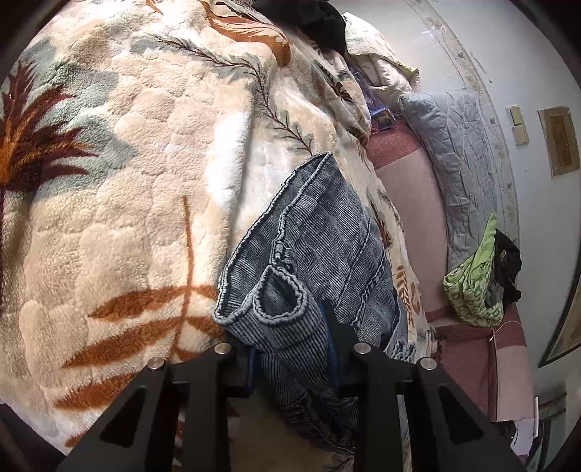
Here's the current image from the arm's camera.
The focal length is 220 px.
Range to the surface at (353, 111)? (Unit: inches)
Roughly 17.5 inches.
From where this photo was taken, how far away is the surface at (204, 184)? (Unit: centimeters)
Around 10.5 centimeters.
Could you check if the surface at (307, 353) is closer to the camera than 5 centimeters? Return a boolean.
false
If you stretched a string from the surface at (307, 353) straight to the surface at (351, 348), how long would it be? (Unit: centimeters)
Looks like 1.7 centimeters.
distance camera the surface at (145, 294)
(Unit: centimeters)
Somewhere near 7.4 centimeters.
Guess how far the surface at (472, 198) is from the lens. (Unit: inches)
Its depth is about 20.3 inches.
